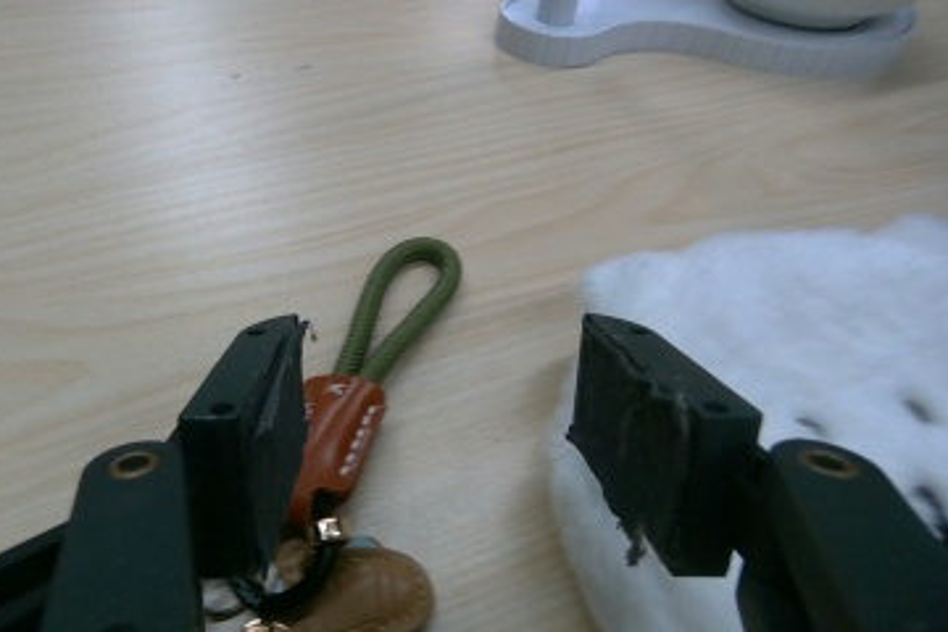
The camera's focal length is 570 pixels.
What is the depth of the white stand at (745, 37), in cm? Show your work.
Physical span ≈ 21.6 cm
Edge pixels: (496, 30), (904, 42)
Span in the image = sqrt((904 - 496)^2 + (42 - 30)^2) = 408 px
Depth = focal length * physical span / span in the image = 570 * 21.6 / 408 = 30.2 cm
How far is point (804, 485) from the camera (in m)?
0.061
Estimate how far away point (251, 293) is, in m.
0.181
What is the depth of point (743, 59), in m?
0.299
